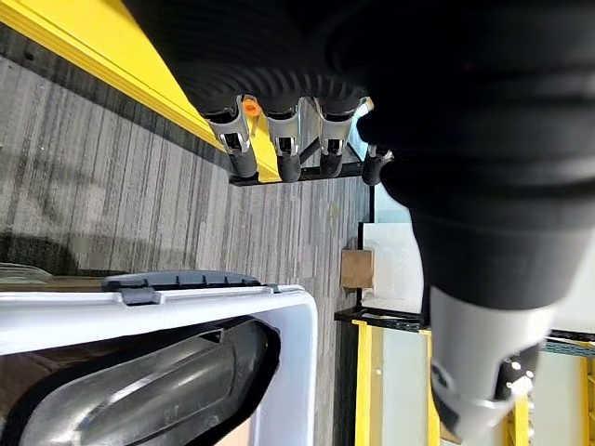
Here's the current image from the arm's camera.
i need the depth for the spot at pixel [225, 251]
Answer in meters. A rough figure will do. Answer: 0.84
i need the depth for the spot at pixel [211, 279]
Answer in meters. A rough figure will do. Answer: 0.29
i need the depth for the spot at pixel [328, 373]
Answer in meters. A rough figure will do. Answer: 1.34
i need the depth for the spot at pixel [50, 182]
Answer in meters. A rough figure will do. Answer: 0.50
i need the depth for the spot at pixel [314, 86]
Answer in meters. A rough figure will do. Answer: 0.08
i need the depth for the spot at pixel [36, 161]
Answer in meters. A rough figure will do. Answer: 0.49
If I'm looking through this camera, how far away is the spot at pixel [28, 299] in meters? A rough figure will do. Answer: 0.15
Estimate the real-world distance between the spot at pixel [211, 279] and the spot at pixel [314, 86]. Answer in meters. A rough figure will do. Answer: 0.25
